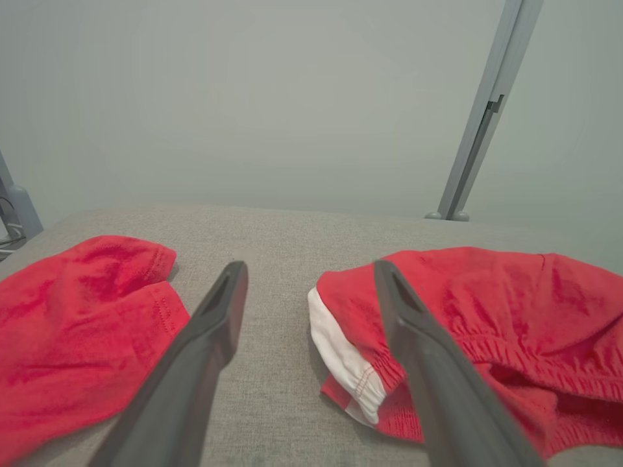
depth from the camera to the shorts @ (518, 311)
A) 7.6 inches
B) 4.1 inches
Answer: A)
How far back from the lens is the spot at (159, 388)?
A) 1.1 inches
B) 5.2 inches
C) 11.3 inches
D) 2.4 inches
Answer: D)
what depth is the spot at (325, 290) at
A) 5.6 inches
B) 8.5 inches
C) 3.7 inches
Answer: B)
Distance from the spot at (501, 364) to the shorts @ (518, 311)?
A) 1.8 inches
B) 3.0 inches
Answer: A)
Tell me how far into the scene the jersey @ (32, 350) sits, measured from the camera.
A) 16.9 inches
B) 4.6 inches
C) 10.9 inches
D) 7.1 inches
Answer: D)
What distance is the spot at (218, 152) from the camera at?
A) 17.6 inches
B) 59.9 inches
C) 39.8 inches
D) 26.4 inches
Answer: D)
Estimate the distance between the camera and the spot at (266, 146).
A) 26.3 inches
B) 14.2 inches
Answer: A)
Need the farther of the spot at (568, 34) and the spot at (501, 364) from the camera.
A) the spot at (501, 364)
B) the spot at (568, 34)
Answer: B)
